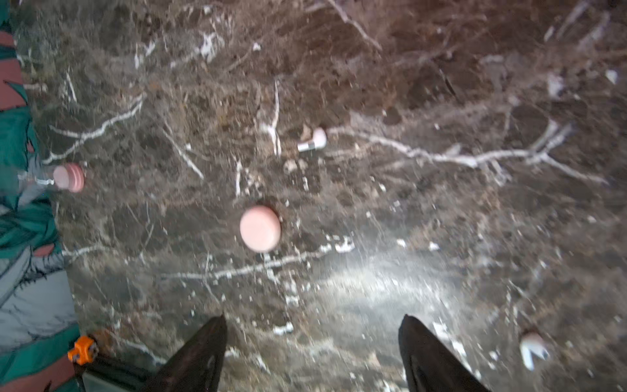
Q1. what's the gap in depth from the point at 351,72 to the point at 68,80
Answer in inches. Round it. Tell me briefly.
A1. Depth difference is 5 inches.

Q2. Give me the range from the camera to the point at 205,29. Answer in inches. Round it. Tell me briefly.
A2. The camera is 10 inches from the point at 205,29.

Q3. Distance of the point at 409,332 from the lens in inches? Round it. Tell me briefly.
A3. Roughly 3 inches.

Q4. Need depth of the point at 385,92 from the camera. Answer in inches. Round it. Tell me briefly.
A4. It's roughly 8 inches from the lens.

